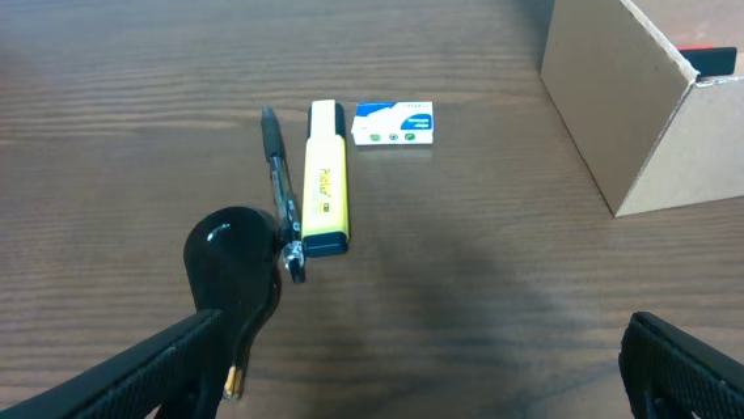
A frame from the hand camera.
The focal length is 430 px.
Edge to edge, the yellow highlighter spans 25mm.
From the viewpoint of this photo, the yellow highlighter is 249mm away.
